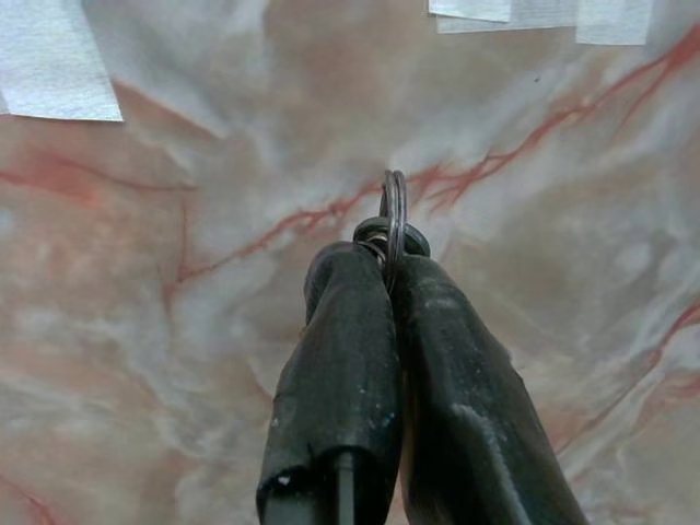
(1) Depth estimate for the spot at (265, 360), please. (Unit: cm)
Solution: 22.7 centimeters
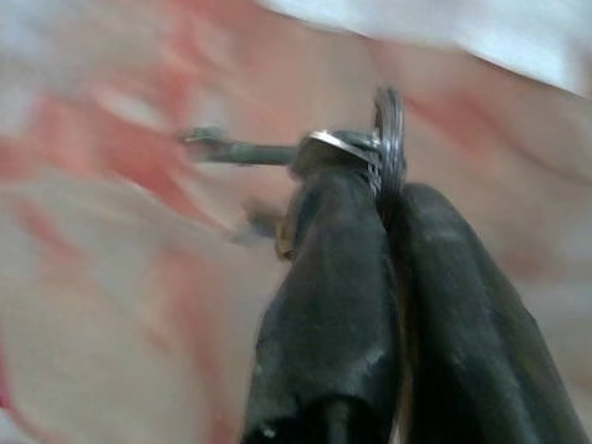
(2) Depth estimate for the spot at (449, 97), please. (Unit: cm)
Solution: 16.7 centimeters
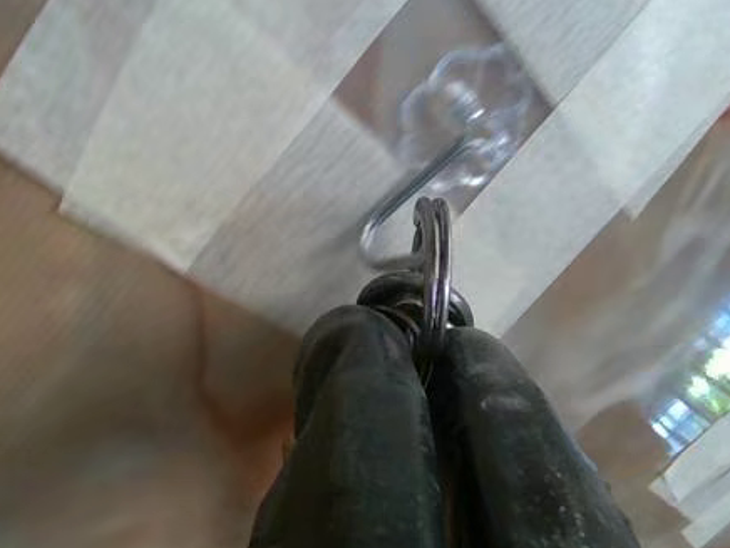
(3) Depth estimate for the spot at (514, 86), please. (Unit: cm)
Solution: 11.1 centimeters
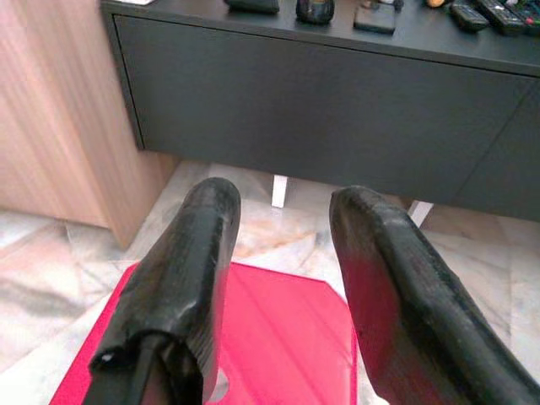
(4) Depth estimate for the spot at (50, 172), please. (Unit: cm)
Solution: 75.9 centimeters
